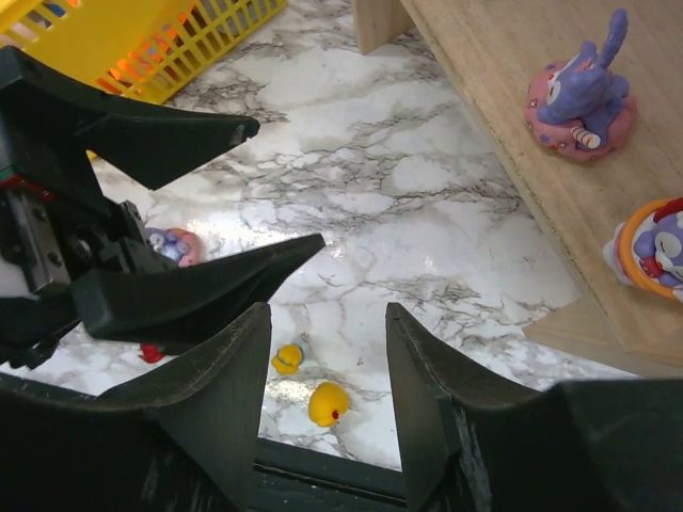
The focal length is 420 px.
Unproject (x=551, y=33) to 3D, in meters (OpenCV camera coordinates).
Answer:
(0.136, -0.148, 0.272)

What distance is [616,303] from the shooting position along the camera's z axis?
0.827ft

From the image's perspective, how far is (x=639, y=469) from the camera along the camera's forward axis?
0.098 ft

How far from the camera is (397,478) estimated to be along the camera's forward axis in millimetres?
465

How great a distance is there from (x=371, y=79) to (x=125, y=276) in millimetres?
439

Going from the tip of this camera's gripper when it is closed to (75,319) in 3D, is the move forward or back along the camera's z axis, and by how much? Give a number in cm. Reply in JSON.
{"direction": "forward", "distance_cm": 3.6}

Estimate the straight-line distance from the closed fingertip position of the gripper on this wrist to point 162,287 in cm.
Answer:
6.6

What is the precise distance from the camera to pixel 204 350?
10.0 cm

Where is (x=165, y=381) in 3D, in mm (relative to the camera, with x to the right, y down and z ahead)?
(-35, 24, 82)

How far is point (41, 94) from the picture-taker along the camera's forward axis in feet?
0.56

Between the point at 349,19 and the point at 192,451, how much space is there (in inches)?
21.90

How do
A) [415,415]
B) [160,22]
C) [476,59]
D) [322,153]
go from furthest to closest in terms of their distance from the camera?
1. [322,153]
2. [160,22]
3. [476,59]
4. [415,415]

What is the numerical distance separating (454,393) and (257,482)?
1.605 feet

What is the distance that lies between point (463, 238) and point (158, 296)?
1.258 ft

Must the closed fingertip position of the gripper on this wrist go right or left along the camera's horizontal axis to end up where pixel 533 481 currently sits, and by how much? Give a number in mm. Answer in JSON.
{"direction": "right", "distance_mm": 26}

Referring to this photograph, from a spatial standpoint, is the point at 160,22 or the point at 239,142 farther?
the point at 160,22

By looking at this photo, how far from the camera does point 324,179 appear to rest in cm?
50.4

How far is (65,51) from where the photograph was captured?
1.232ft

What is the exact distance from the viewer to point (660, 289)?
21.0cm

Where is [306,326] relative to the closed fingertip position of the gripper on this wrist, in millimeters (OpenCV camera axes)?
(-38, 61, 342)

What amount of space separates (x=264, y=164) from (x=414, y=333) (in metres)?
0.44

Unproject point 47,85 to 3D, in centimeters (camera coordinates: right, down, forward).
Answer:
(-12.5, -7.2, 17.4)

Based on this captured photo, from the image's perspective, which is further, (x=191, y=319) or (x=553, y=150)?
(x=553, y=150)

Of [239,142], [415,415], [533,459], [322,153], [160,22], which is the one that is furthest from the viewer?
[322,153]

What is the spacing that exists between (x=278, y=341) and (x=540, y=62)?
37.8 centimetres

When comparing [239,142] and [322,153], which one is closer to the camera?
[239,142]

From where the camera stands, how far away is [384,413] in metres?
0.47
